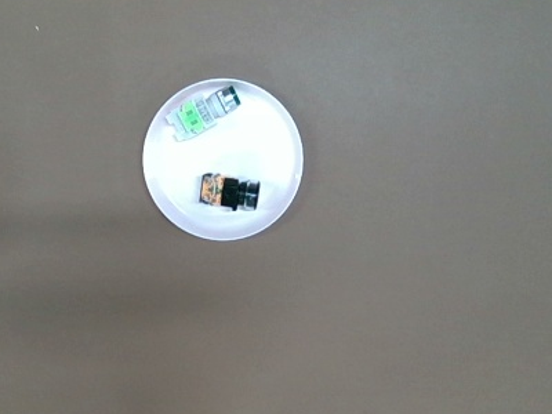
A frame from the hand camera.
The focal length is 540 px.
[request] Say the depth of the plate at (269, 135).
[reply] Approximately 632 millimetres.
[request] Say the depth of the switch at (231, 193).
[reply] Approximately 616 millimetres.
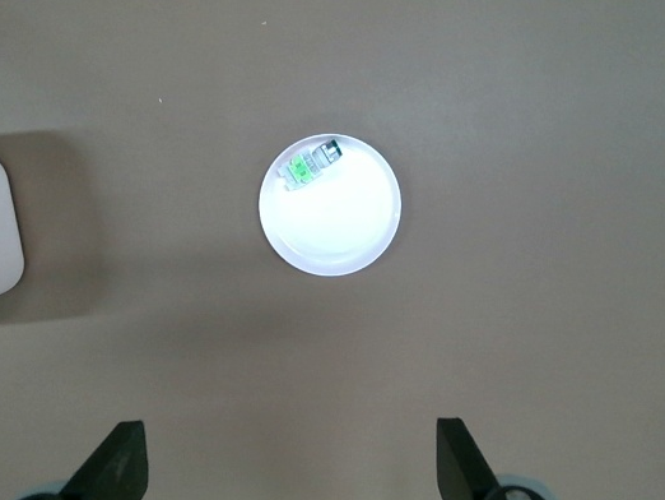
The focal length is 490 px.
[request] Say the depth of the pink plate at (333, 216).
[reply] Approximately 661 millimetres.
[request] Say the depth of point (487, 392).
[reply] Approximately 699 millimetres.
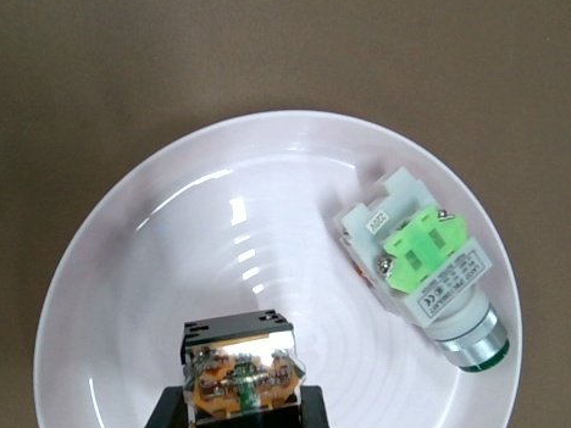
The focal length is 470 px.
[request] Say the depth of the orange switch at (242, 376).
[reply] Approximately 136 millimetres.
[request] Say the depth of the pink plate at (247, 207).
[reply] Approximately 181 millimetres.
